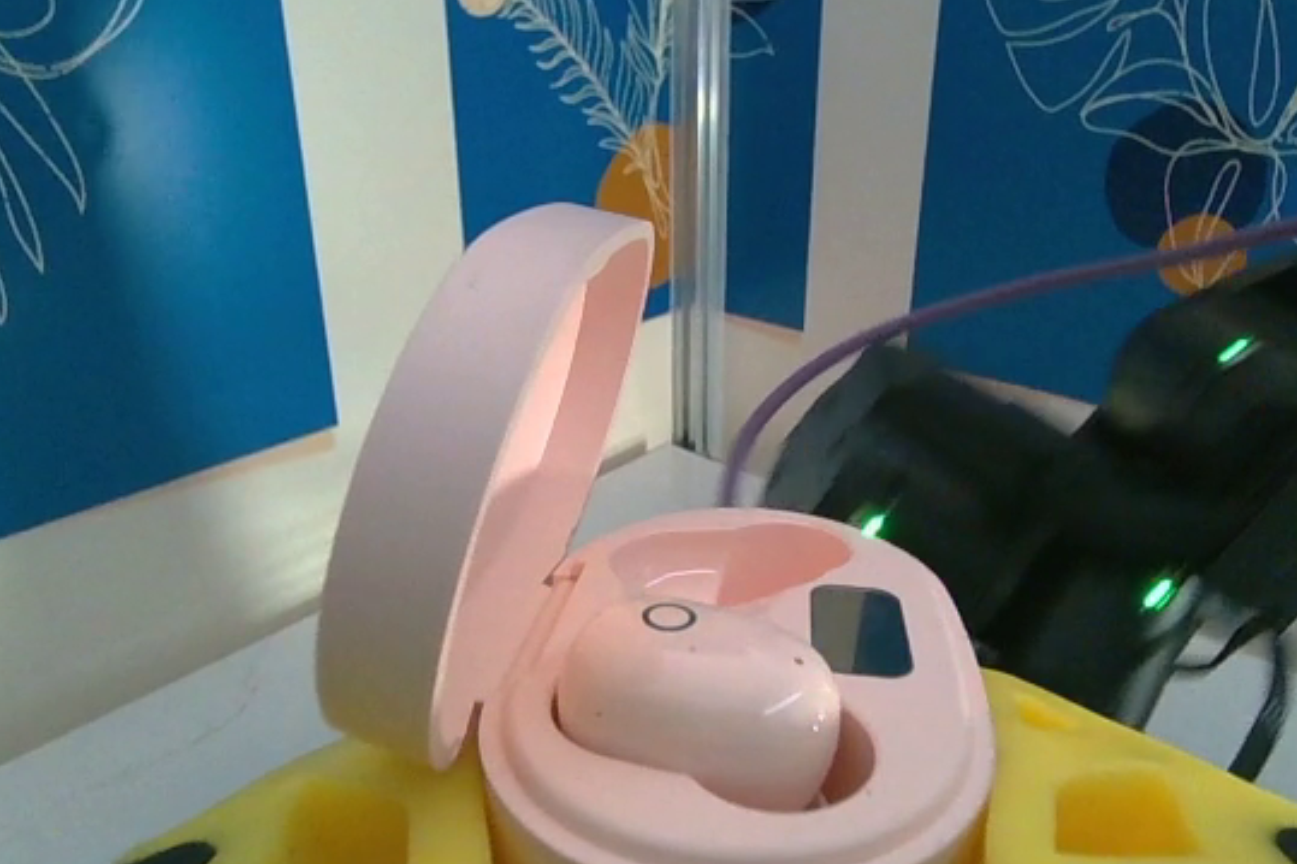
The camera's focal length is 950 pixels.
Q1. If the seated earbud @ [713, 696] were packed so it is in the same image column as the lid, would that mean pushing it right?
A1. No.

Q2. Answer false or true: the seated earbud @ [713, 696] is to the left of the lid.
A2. False.

